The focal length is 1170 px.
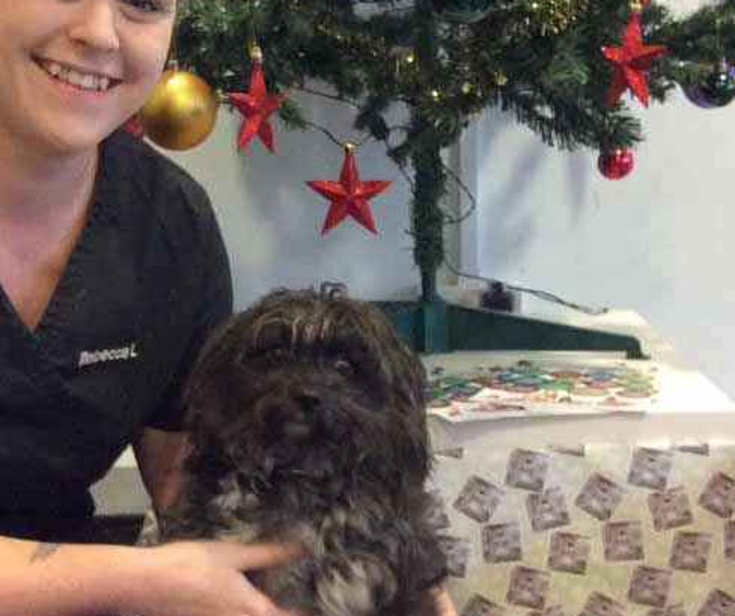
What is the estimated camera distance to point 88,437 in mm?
1264

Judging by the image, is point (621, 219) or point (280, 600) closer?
point (280, 600)

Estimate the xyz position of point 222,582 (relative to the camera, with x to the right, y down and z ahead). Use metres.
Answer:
(-0.13, 0.25, 1.07)

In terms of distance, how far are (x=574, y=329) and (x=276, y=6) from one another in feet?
2.51

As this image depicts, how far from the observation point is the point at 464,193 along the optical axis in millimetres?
2287

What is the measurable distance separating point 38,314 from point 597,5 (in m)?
0.83

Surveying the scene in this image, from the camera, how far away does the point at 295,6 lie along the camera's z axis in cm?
162

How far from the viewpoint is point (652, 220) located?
2.37 metres

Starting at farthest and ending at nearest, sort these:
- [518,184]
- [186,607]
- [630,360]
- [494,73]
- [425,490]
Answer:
[518,184] > [630,360] > [494,73] > [425,490] > [186,607]

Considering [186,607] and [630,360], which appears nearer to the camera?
[186,607]

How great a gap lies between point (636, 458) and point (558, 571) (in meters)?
0.20

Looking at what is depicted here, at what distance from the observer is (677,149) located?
2.33m

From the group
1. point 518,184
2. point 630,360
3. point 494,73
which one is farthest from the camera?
point 518,184

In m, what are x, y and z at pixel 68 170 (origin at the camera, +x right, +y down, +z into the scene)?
(-0.32, -0.15, 1.22)

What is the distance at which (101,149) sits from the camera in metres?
1.32

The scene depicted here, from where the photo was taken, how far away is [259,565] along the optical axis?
3.74ft

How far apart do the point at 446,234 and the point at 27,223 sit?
1.21 metres

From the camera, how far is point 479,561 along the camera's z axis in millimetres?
1641

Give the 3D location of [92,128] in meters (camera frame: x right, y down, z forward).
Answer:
(-0.27, -0.18, 1.14)

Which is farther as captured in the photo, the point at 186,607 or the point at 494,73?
the point at 494,73

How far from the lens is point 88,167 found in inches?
49.9

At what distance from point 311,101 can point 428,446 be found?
1.12m

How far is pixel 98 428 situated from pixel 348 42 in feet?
2.26
